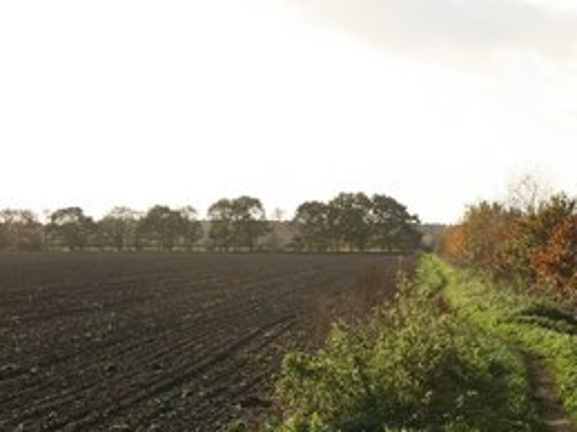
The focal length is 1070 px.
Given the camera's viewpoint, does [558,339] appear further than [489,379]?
Yes

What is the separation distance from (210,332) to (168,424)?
1591 centimetres

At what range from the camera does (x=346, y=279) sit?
224 feet

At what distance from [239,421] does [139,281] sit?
164 ft

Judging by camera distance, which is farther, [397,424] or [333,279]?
[333,279]

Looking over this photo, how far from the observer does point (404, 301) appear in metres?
21.1

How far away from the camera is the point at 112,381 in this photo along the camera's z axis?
21904 mm

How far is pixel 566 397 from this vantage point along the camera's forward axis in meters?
17.8

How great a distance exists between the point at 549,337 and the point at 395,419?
11.5 metres

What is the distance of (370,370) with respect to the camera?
1669 centimetres

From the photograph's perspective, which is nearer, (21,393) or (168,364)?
(21,393)

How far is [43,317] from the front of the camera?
38.7 meters

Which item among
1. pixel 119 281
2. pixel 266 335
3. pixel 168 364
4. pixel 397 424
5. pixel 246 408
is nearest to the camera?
pixel 397 424

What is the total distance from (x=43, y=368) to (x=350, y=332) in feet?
27.0

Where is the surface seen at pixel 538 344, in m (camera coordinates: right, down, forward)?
(6.16, 3.17, 25.78)

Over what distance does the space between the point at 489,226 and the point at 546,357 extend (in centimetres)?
3520

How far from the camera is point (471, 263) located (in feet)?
208

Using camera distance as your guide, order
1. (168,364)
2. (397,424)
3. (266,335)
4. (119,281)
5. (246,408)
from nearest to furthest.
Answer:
(397,424)
(246,408)
(168,364)
(266,335)
(119,281)

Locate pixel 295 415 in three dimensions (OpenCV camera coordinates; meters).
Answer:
(0.10, 3.07, 16.39)

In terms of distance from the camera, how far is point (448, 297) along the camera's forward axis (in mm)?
47267

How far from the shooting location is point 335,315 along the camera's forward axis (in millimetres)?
35646

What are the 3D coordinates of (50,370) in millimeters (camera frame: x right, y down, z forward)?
(-5051, 3345, 23624)

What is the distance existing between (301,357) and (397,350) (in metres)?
1.55
